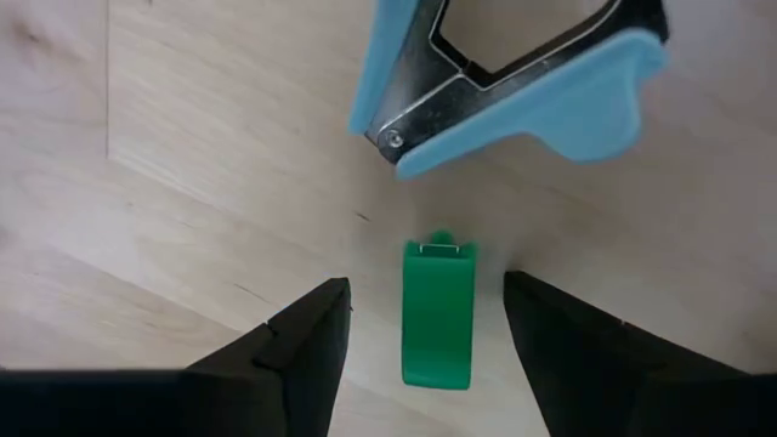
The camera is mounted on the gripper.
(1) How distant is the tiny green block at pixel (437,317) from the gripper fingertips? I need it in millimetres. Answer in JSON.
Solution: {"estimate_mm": 19}
